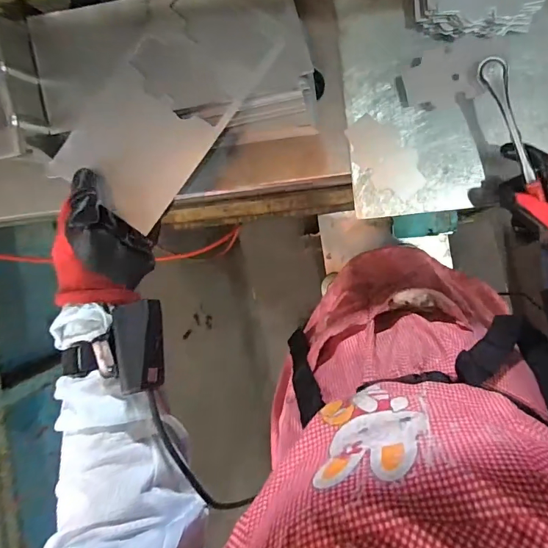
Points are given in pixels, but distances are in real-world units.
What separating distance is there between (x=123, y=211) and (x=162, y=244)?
983 millimetres

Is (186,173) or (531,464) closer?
(531,464)

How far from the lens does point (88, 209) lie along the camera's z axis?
42.6 centimetres

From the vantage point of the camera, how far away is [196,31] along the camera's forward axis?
40.8 centimetres

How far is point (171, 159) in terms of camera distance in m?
0.436

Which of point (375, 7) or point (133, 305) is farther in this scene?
point (375, 7)

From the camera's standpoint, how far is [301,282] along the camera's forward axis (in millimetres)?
1381

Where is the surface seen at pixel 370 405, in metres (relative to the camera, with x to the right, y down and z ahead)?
(0.072, 0.091, 0.309)

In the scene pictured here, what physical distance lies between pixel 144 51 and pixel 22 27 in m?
0.122

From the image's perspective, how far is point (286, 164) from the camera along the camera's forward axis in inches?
19.45

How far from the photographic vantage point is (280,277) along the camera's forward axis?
4.598 feet

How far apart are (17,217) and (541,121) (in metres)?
0.679

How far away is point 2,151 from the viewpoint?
0.419 meters

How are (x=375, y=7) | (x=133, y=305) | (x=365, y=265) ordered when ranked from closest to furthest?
(x=133, y=305)
(x=375, y=7)
(x=365, y=265)

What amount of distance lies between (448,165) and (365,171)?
0.097m

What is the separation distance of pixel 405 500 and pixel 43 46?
49.8 centimetres

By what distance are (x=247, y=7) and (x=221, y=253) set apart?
1.163m

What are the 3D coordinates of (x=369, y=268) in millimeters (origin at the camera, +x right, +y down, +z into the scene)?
(161, -12, 679)

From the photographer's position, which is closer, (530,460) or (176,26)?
(530,460)

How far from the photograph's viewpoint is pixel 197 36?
408 millimetres

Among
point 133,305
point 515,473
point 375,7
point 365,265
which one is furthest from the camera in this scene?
point 365,265

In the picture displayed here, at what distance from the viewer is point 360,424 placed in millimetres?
297

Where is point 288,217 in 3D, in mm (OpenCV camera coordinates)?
(51, -179, 1264)
